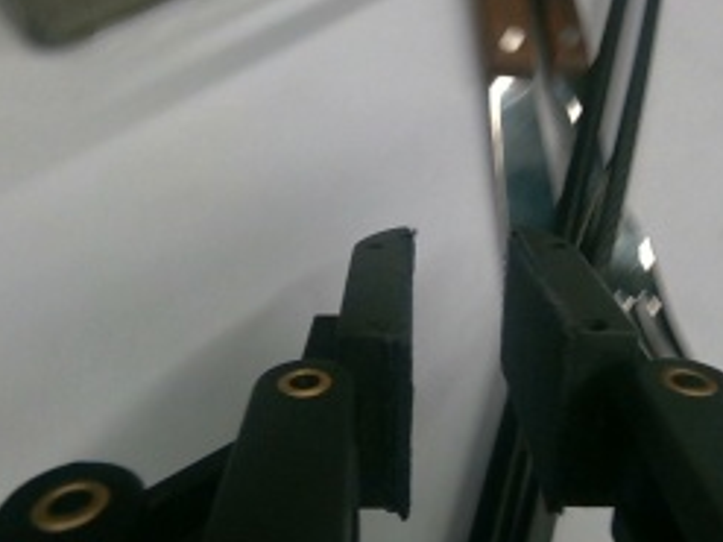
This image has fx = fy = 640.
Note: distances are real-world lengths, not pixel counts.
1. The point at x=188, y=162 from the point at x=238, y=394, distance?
5.9 centimetres
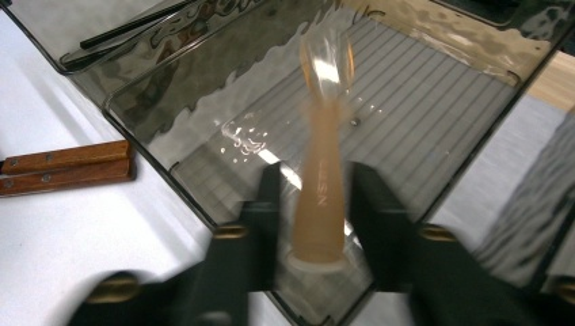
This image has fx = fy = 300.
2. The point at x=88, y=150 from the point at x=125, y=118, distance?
8.0 centimetres
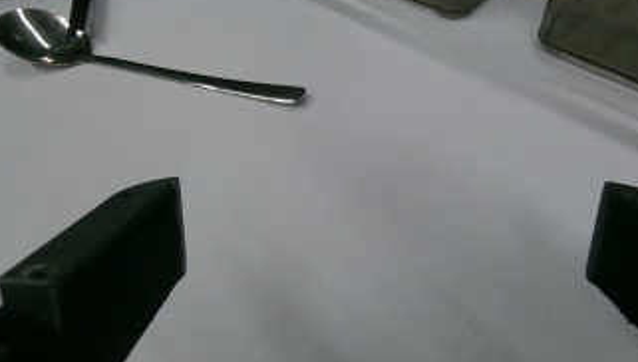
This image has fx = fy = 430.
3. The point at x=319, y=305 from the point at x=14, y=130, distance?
17.5 centimetres
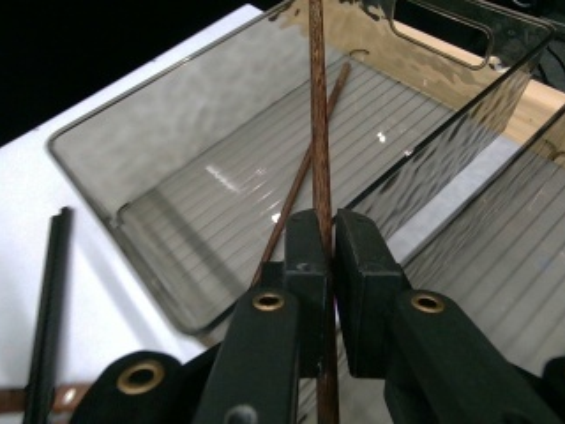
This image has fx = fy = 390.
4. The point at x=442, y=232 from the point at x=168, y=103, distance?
19.0 centimetres
